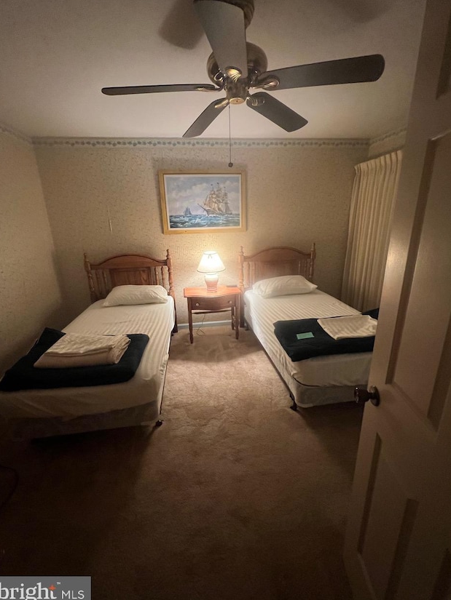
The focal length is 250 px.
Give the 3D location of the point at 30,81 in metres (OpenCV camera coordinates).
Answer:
(-1.27, -1.43, 1.63)

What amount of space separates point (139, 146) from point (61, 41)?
5.56 feet

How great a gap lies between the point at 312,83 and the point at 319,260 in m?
2.60

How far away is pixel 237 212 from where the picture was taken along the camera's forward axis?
10.7ft

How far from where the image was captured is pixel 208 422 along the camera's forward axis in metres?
1.95

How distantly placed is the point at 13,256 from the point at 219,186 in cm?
230

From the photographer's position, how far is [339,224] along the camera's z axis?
11.5 ft

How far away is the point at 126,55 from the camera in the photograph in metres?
1.43

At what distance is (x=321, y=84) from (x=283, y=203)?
2146 mm

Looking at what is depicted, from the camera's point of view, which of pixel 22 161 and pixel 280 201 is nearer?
pixel 22 161

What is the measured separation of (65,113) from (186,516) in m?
3.10

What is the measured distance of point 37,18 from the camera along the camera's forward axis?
3.79ft

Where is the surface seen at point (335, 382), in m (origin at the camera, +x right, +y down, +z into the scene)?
(0.82, 0.62, 1.89)

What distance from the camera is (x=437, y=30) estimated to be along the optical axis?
0.57 m

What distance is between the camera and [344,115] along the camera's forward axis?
7.77 ft

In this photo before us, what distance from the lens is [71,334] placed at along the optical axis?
6.98 feet

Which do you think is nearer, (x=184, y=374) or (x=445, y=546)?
(x=445, y=546)

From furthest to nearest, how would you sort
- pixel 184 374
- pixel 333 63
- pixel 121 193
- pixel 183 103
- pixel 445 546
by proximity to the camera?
pixel 121 193 → pixel 184 374 → pixel 183 103 → pixel 333 63 → pixel 445 546

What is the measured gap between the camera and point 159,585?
111cm

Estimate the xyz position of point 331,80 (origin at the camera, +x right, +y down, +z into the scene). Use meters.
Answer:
(0.50, -1.05, 1.20)

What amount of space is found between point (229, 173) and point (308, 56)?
167cm

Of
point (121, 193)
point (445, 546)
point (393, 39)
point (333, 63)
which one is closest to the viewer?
point (445, 546)

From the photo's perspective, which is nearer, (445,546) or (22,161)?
(445,546)
